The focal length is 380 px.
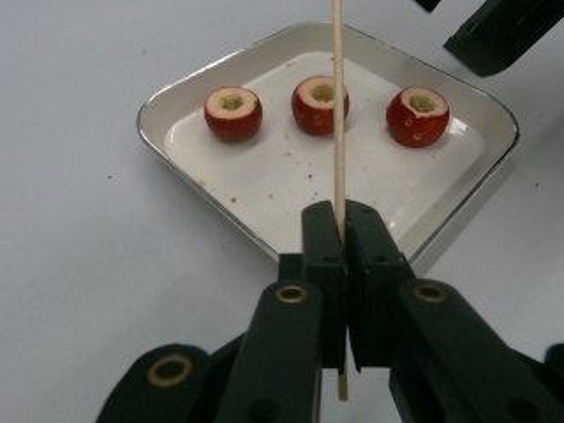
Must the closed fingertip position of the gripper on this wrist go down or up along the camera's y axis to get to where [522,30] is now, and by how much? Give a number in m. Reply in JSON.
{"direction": "up", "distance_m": 0.072}

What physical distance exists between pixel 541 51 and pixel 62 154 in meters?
0.314

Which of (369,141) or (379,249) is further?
(369,141)

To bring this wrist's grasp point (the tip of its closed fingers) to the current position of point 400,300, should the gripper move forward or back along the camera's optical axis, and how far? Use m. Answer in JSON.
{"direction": "back", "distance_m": 0.046}

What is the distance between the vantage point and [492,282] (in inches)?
6.09

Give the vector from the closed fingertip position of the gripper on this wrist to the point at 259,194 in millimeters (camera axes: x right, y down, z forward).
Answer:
(-24, -15, 66)

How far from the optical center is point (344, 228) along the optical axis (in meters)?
0.092

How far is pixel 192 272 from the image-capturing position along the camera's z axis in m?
0.158

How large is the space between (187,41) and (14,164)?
0.442ft

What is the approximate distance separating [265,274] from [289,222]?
2.6 cm

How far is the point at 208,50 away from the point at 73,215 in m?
0.144

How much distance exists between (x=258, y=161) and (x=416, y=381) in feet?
0.465

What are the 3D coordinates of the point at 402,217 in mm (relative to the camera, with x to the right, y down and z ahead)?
(55, 3, 172)

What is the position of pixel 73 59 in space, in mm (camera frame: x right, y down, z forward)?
(-134, -98, 250)

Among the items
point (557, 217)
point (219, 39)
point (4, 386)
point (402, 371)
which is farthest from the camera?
point (219, 39)

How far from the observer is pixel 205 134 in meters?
0.203

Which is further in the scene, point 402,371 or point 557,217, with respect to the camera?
point 557,217

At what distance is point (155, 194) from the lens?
182 millimetres

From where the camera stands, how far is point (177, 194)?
182 millimetres

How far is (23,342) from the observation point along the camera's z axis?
0.141m

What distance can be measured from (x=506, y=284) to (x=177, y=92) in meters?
0.182

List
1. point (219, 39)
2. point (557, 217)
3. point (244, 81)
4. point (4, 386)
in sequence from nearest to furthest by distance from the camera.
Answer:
point (4, 386), point (557, 217), point (244, 81), point (219, 39)

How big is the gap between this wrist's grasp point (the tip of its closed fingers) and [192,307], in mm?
67

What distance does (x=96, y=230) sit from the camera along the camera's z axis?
0.171m

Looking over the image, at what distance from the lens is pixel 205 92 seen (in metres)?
0.214

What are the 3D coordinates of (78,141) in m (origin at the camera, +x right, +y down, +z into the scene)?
(-0.107, -0.037, 0.204)

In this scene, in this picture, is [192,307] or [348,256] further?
[192,307]
